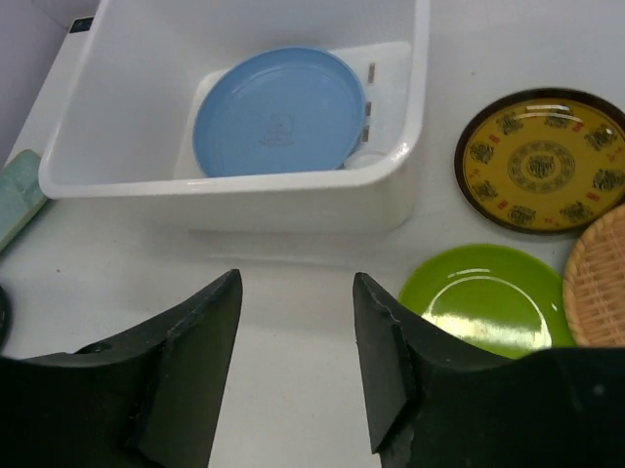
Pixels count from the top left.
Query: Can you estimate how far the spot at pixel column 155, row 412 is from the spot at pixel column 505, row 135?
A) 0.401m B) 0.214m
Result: A
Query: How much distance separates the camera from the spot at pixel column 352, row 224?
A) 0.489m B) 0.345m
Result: B
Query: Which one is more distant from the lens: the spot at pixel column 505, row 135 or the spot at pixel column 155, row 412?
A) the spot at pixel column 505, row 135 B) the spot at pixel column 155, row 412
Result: A
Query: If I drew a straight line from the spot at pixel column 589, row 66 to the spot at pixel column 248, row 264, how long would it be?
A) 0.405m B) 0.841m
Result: A
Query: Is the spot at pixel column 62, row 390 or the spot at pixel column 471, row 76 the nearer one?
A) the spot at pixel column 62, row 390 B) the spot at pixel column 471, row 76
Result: A
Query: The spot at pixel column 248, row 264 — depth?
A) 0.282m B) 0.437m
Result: B
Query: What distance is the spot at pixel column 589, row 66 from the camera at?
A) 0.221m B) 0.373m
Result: B
